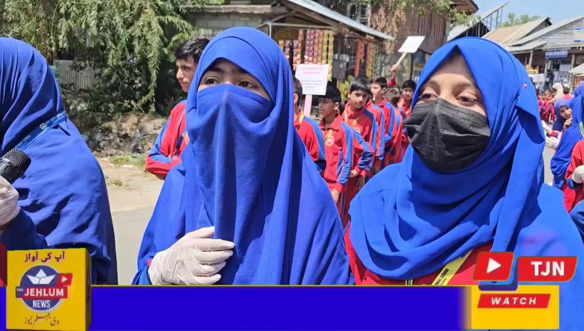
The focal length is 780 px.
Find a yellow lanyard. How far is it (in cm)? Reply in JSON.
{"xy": [447, 271], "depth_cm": 133.7}
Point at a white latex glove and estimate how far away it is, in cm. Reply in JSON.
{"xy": [191, 259], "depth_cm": 124.7}
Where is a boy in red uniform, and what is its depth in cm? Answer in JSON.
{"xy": [177, 116], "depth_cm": 264.8}
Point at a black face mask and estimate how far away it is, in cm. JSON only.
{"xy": [447, 134], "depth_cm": 131.8}
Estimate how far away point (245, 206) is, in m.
1.30
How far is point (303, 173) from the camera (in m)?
1.37
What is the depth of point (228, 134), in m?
1.31
